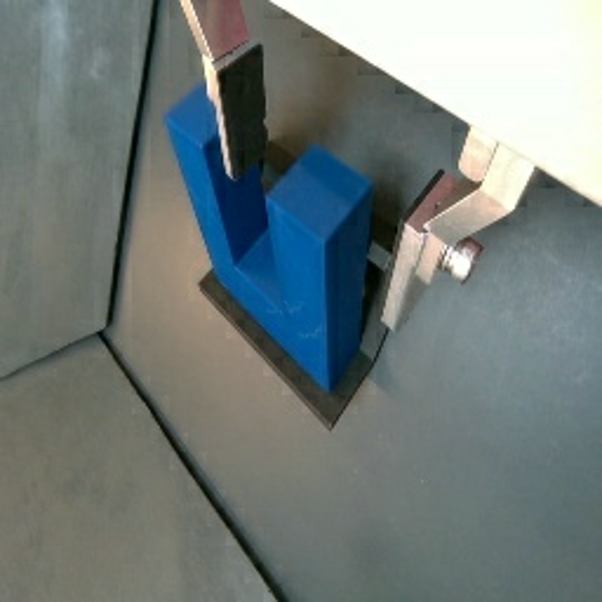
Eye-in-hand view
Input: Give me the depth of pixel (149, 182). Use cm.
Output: 33.6 centimetres
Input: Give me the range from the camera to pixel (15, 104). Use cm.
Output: 31.4 centimetres
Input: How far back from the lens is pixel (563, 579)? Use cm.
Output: 18.0 centimetres
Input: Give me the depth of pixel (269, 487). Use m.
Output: 0.290 metres
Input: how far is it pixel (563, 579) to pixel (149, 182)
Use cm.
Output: 36.0 centimetres
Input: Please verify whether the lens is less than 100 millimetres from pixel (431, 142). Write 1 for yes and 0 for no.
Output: 0
